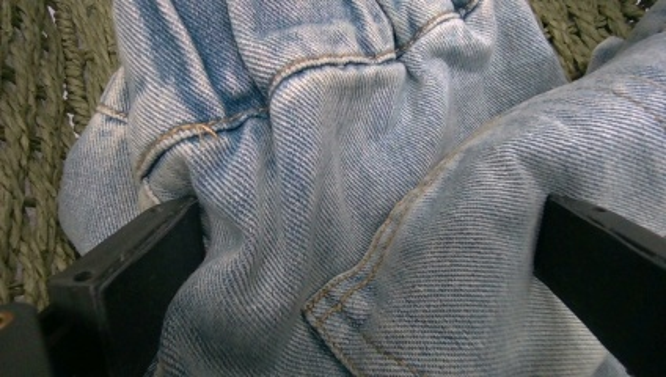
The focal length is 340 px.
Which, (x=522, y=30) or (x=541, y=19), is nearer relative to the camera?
(x=522, y=30)

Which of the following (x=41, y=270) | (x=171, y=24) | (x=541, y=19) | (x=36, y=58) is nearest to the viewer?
(x=171, y=24)

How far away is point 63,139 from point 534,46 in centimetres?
17.6

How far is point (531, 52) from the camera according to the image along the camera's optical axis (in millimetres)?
106

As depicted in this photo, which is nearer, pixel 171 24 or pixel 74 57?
pixel 171 24

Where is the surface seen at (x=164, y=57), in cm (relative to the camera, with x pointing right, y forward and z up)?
(-4.0, 8.0, 3.1)

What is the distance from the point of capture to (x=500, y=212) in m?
0.082

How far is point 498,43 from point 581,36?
7.7 cm

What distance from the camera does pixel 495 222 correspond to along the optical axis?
3.22 inches

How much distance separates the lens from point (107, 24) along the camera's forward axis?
15.6 centimetres

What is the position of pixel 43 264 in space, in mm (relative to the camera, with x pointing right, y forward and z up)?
(-93, 108, -24)

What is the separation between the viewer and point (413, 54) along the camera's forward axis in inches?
3.75

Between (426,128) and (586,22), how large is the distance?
0.118 meters

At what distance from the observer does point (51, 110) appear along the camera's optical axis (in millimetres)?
132

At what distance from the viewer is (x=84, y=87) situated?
0.150 metres

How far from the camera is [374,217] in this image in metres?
0.092

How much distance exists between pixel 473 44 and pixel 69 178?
0.139m

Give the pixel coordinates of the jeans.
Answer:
(354, 195)
